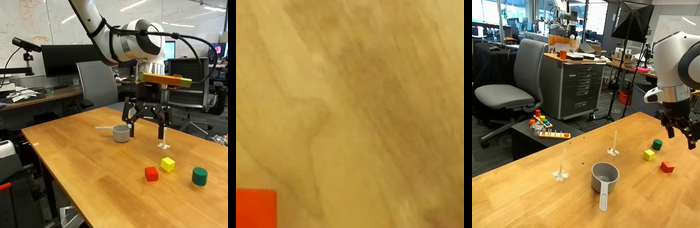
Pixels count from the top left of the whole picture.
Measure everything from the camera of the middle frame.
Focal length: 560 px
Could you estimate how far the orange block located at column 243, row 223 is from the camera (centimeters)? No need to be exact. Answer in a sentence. The camera sees the orange block located at column 243, row 223 at a depth of 26 cm.
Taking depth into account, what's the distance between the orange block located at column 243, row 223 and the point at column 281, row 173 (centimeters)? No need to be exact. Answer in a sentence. The point at column 281, row 173 lies at a distance from the orange block located at column 243, row 223 of about 5 cm.
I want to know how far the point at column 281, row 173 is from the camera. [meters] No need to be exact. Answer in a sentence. The camera sees the point at column 281, row 173 at a depth of 0.29 m.
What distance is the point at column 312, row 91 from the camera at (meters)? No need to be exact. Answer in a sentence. Along the camera's viewing axis, the point at column 312, row 91 is 0.31 m out.
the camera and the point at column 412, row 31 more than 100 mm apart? yes
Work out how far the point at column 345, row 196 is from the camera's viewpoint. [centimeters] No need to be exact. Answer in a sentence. The distance between the lens and the point at column 345, row 196 is 30 cm.
